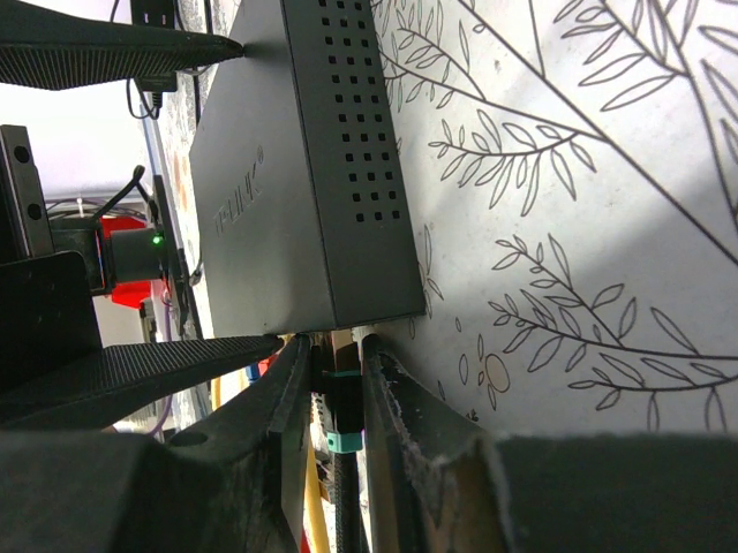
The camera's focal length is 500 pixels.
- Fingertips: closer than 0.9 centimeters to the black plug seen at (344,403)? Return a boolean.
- False
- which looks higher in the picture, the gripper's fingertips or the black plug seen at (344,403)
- The gripper's fingertips
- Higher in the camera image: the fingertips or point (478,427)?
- The fingertips
